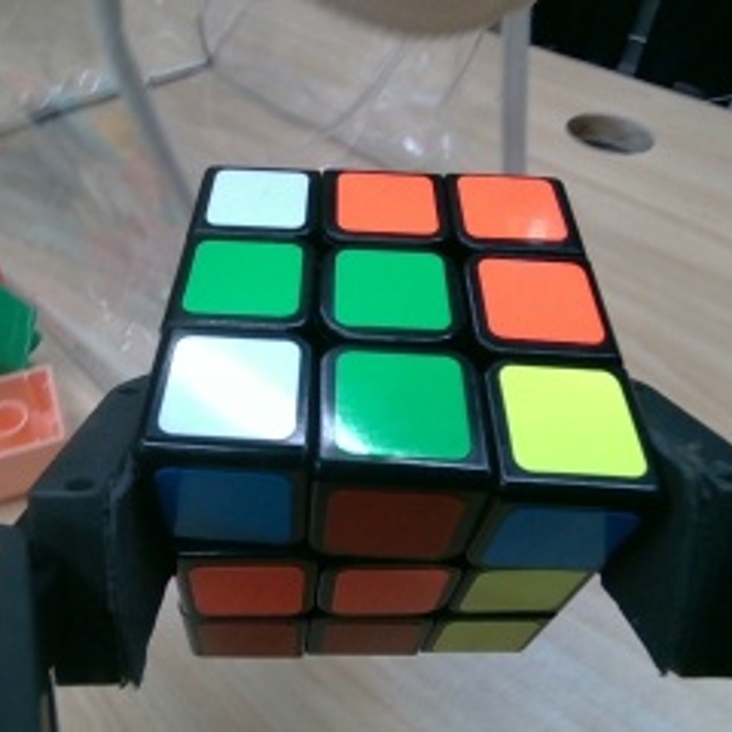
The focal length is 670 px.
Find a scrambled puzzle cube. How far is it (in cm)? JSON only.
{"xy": [394, 449], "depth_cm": 6.8}
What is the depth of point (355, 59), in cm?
44.3
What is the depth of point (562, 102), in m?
0.413
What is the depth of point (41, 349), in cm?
24.7
